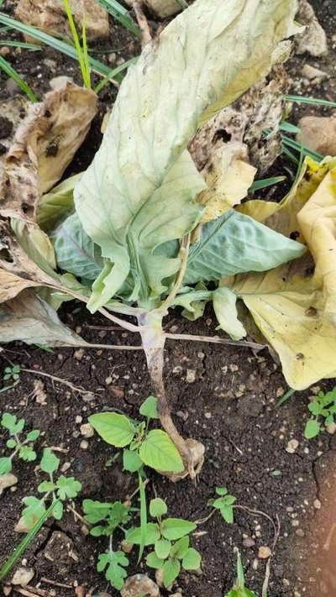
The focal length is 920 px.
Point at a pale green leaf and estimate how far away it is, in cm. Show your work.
Position in the image: (238, 248)
Edge pixels: (188, 257), (304, 246)
Apparent span = sqrt((304 - 188)^2 + (257 - 246)^2) = 117 px
Physical span ≈ 7.6 cm
Distance = focal length * physical span / apparent span = 920 * 7.6 / 117 = 59.8 cm
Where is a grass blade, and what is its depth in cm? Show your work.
Position in the image: (143, 516)
Edge pixels: (138, 562), (139, 473)
Apparent span = sqrt((139 - 138)^2 + (562 - 473)^2) = 89 px
Physical span ≈ 5.4 cm
Distance = focal length * physical span / apparent span = 920 * 5.4 / 89 = 55.8 cm
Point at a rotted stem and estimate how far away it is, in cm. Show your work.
Position in the image: (156, 378)
Edge pixels: (146, 314), (191, 475)
Apparent span = sqrt((191 - 146)^2 + (475 - 314)^2) = 167 px
Physical span ≈ 10.1 cm
Distance = focal length * physical span / apparent span = 920 * 10.1 / 167 = 55.6 cm
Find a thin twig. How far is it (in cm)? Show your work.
Position in the image: (213, 340)
Edge pixels: (165, 334), (265, 347)
Apparent span = sqrt((265 - 165)^2 + (347 - 334)^2) = 101 px
Physical span ≈ 6.8 cm
Distance = focal length * physical span / apparent span = 920 * 6.8 / 101 = 61.9 cm
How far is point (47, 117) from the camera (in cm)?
61.4
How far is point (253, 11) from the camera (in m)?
0.433
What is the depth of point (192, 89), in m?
0.454
